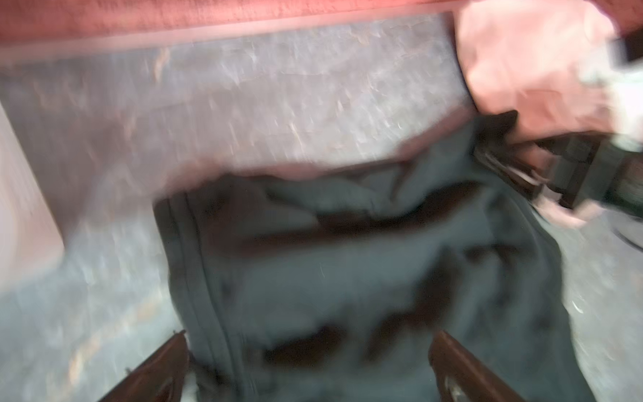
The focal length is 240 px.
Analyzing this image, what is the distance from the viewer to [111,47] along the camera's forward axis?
0.823 ft

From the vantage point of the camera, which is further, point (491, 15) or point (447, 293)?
point (491, 15)

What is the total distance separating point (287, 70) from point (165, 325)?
28.5cm

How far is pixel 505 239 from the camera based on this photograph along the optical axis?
292 mm

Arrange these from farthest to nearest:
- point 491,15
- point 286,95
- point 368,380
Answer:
point 491,15
point 286,95
point 368,380

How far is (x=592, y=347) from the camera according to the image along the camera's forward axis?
1.064 ft

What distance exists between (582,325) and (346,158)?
36.4 cm

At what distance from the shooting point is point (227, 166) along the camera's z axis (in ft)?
0.837

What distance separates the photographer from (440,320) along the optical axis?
23.6cm

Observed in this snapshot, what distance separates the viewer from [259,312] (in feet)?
0.647

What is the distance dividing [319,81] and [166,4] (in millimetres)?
186

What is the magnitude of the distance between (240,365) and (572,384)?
348mm

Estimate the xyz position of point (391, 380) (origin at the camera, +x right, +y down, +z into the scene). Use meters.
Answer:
(0.061, 0.148, 0.217)

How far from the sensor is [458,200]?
0.281m

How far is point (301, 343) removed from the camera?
210 millimetres

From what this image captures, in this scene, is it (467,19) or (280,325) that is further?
(467,19)

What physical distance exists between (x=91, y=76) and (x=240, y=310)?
0.265 m

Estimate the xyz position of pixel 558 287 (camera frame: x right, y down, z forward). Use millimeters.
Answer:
(261, 90, 283)

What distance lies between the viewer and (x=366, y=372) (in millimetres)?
214

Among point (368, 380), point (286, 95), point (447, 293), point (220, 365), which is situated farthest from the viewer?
point (286, 95)

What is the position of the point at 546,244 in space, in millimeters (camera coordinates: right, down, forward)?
(264, 49, 302)

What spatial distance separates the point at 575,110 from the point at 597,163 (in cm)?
19.4
